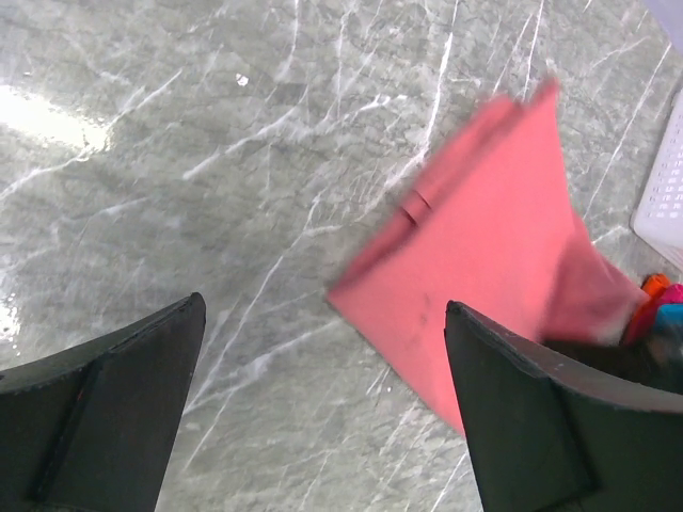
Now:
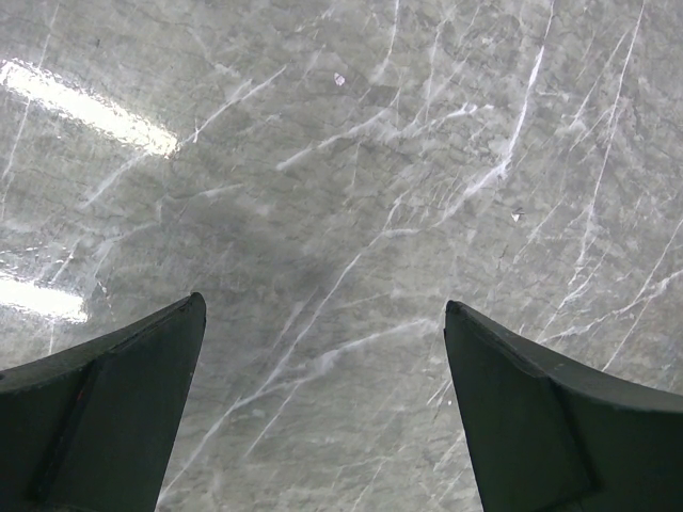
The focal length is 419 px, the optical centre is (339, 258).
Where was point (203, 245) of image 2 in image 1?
[111, 265]
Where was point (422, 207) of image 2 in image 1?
[342, 203]
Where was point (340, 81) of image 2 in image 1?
[243, 82]
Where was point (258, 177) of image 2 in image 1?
[164, 189]
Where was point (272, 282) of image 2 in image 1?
hidden
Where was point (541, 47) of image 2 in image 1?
[449, 34]
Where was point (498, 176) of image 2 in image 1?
[418, 165]
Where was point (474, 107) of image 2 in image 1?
[387, 98]
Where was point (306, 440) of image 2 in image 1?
[247, 445]
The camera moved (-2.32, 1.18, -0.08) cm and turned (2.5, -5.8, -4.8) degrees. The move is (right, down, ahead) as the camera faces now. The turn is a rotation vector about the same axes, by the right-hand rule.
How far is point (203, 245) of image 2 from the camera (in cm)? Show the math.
In image 1: (111, 265)
Lens distortion: small
Corrected for the turn = (111, 265) rotated by (-2.5, 5.8, 4.8) degrees = (163, 266)
Shift in x = 163 − 203 = -40 px
Pixels from centre = 163 − 339 = -176 px
Depth = (focal length × move right − pixels from centre × move ahead) ÷ shift = (419 × (-2.32) − (-176) × (-0.08)) ÷ (-40) = (-972.08 − 14.08) ÷ (-40) = -986.16 ÷ (-40) = 24.7 cm
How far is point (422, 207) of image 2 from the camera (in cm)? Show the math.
In image 1: (342, 203)
Lens distortion: small
Corrected for the turn = (342, 203) rotated by (-2.5, 5.8, 4.8) degrees = (388, 223)
Shift in x = 388 − 422 = -34 px
Pixels from centre = 388 − 339 = 49 px
Depth = (focal length × move right − pixels from centre × move ahead) ÷ shift = (419 × (-2.32) − 49 × (-0.08)) ÷ (-34) = (-972.08 − (-3.92)) ÷ (-34) = -968.16 ÷ (-34) = 28.5 cm
